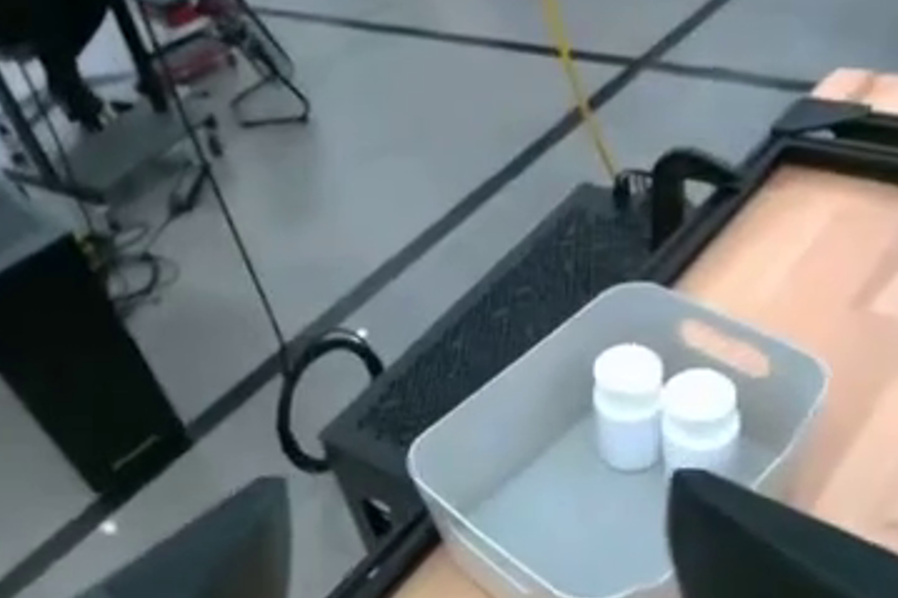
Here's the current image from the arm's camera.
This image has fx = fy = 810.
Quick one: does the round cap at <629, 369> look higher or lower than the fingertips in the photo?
The round cap at <629, 369> is higher in the photo.
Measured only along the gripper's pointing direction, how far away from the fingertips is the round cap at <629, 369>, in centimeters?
32.2 centimeters or so.
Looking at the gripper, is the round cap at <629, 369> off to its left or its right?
Right.
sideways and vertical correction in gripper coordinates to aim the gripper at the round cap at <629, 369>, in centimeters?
Shift 11.6 centimeters right and 10.4 centimeters down.
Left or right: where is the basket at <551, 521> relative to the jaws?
right
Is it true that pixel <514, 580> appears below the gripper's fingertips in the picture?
Yes.
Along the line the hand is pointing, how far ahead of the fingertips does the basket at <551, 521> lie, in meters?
0.315 meters along the approach axis.
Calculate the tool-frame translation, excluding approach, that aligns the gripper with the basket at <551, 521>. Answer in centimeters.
Move the gripper 7.7 centimeters right and 19.6 centimeters down.
